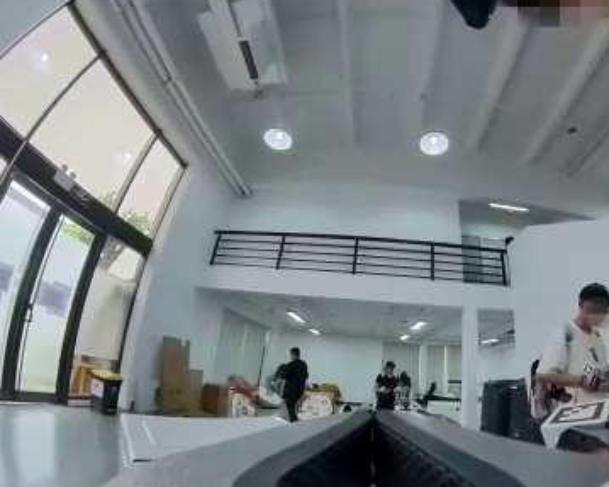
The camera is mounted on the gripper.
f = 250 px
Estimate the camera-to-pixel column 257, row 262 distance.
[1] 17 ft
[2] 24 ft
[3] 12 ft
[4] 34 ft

1

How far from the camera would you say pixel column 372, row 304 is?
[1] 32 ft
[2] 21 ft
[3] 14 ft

3

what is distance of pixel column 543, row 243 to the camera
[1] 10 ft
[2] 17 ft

1

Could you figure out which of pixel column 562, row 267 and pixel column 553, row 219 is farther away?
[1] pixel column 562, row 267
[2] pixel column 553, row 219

2

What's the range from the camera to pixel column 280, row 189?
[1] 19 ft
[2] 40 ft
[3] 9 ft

1

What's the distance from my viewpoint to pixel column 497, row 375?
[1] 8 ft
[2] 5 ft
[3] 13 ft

3

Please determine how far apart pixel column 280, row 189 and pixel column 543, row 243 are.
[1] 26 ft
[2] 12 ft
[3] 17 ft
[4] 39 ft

3

